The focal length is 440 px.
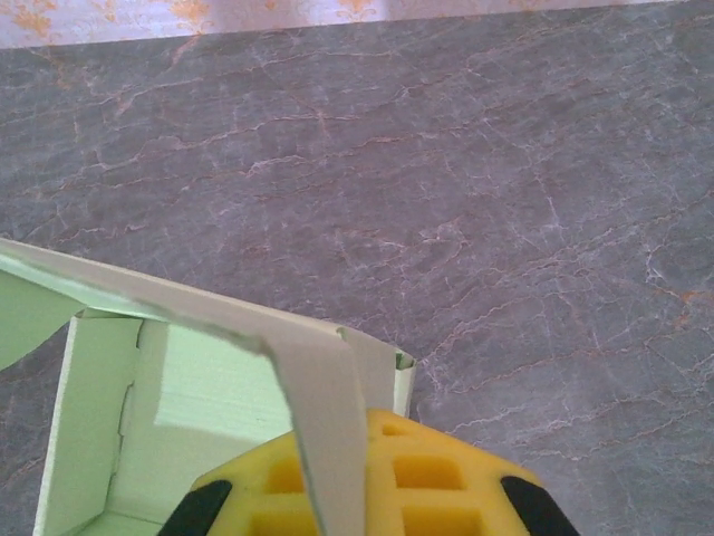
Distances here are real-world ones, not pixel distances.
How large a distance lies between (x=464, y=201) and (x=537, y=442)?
0.149m

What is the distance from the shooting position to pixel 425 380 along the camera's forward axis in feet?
0.778

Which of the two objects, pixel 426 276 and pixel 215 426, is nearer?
pixel 215 426

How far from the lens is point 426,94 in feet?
1.086

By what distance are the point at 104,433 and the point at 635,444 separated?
0.843ft

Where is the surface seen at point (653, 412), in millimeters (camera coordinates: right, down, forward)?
(149, 75, 220)

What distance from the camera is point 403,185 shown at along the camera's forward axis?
295 mm

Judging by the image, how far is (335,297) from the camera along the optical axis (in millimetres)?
263

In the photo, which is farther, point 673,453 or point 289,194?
point 289,194

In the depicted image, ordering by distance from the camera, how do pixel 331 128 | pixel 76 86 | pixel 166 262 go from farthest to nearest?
pixel 76 86, pixel 331 128, pixel 166 262

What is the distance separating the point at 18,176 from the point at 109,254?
0.384 feet

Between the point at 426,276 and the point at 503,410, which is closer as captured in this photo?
the point at 503,410

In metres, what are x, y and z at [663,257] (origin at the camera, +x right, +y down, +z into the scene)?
(0.179, -0.004, 0.256)

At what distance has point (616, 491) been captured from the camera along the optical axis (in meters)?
0.206

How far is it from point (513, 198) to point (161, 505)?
0.866 ft

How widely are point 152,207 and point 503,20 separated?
1.041 feet

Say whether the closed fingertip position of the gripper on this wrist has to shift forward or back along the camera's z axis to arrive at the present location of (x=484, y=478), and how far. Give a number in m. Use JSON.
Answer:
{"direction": "back", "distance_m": 0.030}

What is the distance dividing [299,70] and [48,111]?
21.3cm

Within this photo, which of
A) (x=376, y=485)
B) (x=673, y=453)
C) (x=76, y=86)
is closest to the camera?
(x=376, y=485)

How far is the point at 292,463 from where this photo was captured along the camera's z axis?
72 mm

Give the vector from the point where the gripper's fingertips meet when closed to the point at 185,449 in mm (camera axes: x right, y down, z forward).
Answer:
(-87, 56, 120)

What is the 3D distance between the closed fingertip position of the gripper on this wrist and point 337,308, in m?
0.168

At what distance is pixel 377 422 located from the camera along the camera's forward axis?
0.083m

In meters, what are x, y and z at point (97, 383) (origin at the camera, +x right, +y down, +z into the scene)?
(-0.120, 0.054, 0.196)

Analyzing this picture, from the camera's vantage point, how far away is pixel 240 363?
0.707 ft

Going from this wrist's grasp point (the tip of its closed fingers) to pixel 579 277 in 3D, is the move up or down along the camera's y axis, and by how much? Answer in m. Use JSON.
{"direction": "up", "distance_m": 0.027}

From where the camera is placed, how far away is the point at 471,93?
0.328 metres
